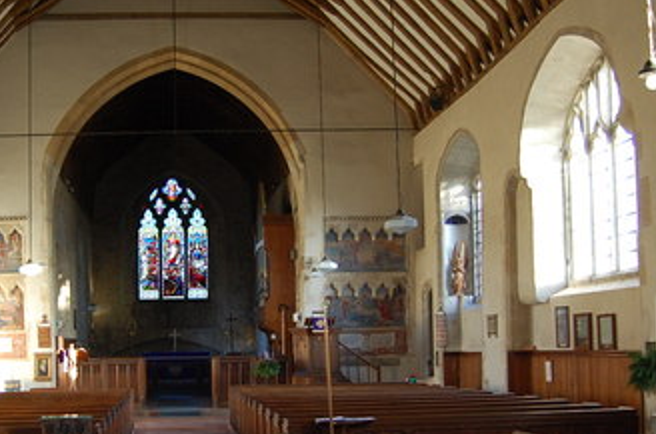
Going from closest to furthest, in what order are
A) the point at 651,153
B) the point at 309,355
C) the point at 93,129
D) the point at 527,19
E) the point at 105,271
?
the point at 651,153 < the point at 527,19 < the point at 309,355 < the point at 93,129 < the point at 105,271

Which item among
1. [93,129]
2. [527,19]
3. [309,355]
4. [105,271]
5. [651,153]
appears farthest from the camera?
[105,271]

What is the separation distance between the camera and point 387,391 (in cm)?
1205

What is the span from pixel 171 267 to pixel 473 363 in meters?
14.8

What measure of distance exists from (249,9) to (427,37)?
4.73m

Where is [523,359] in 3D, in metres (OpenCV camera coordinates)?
(2.67, 1.97, 14.16)

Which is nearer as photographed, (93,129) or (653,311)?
(653,311)

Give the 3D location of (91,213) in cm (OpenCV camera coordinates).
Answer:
(-686, -13, 2845)

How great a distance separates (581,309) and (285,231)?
9.92 metres

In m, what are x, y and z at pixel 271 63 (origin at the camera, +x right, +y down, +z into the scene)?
(-1.11, -2.95, 19.32)

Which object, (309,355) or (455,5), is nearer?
(455,5)

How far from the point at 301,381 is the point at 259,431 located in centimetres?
717

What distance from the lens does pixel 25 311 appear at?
708 inches

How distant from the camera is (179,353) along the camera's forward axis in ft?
88.9

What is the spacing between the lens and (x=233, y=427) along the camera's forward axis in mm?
14489

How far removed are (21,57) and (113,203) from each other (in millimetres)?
10757

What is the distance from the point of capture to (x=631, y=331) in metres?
11.1

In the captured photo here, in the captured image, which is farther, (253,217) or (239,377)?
(253,217)

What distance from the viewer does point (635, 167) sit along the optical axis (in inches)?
458

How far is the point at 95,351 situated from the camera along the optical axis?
93.4 feet

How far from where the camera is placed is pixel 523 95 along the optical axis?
13835mm

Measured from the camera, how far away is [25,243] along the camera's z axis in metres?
18.2

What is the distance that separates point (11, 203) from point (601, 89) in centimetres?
1087
